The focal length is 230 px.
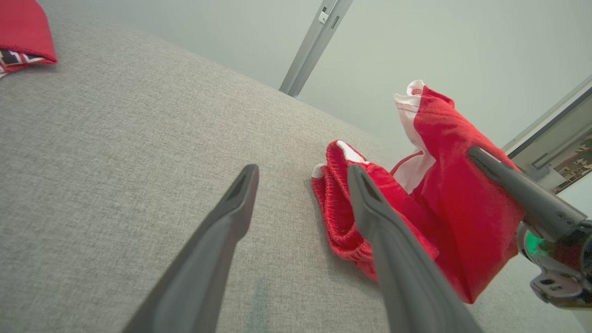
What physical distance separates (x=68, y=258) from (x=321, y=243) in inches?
6.46

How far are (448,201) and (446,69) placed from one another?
0.744 m

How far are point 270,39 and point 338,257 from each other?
61.5 centimetres

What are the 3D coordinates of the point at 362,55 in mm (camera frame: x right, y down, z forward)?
(203, -316, 683)

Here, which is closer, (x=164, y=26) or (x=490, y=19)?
(x=164, y=26)

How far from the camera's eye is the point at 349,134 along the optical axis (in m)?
0.398

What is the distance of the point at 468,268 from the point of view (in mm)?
175

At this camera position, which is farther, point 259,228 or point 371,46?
point 371,46

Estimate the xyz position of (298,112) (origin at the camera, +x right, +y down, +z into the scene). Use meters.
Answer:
(0.004, -0.076, 0.362)

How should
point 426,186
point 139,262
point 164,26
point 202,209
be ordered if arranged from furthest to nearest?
point 164,26, point 426,186, point 202,209, point 139,262

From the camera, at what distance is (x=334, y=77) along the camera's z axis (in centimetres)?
72.0

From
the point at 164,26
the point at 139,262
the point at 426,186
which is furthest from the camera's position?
the point at 164,26

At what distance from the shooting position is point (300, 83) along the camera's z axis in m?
0.720

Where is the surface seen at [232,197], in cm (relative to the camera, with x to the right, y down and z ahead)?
(-2.4, 1.5, 8.6)

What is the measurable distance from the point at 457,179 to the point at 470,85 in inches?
32.39

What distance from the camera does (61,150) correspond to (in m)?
0.142

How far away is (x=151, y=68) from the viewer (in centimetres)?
25.2

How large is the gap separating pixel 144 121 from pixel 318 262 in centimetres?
19.0

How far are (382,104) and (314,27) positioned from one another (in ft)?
1.151

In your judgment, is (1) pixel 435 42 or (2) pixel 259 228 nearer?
(2) pixel 259 228

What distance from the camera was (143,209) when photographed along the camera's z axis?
0.144m

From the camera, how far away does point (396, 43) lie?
66.9 centimetres

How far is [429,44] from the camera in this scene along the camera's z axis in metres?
0.680
